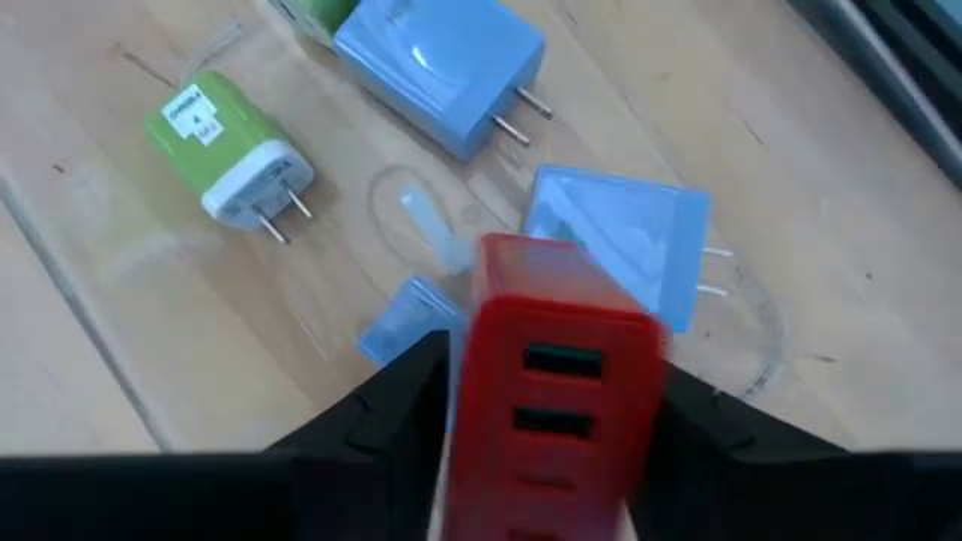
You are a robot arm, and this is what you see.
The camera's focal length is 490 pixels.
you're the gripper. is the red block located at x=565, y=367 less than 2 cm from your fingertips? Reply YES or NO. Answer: NO
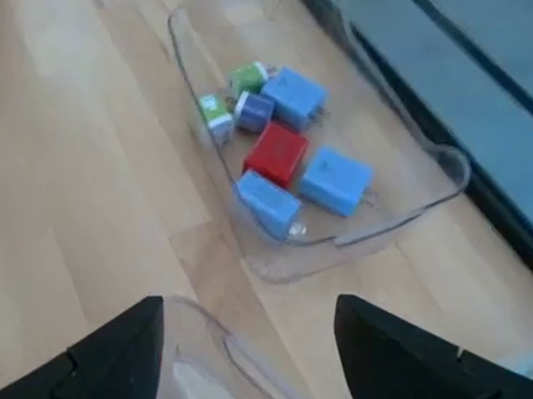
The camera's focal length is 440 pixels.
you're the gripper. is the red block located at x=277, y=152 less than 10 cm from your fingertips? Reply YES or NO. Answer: NO
